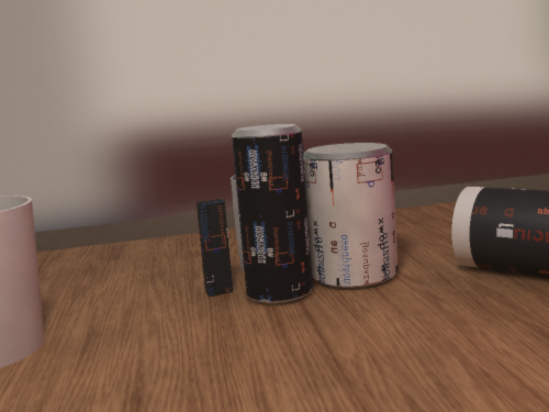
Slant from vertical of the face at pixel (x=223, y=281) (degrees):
0
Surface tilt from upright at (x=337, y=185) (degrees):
0
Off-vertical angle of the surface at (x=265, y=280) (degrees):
0
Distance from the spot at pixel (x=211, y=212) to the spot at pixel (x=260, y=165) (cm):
7.0
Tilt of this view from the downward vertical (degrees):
78
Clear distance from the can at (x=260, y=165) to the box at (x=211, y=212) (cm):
1.5
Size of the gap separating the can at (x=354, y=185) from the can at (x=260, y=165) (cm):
0.6
